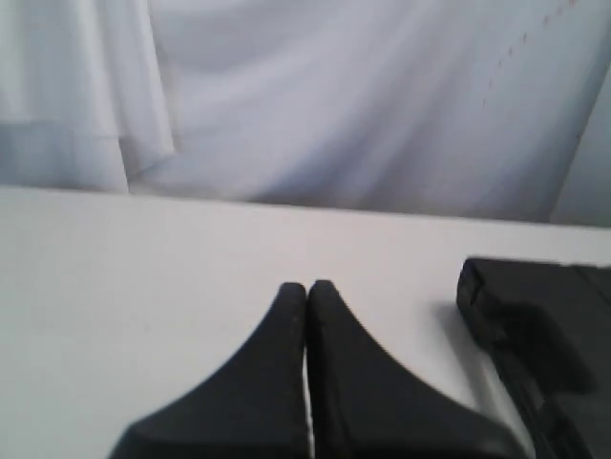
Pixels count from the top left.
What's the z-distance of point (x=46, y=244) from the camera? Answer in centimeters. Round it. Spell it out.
Fifty-eight centimetres
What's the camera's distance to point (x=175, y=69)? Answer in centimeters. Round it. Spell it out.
Eighty-one centimetres
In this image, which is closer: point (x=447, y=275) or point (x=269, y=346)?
Point (x=269, y=346)
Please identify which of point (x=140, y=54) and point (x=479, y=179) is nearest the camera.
Point (x=140, y=54)
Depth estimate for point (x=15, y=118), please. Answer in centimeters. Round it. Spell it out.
Seventy-nine centimetres
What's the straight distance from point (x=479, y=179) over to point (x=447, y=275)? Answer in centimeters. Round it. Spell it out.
Forty centimetres
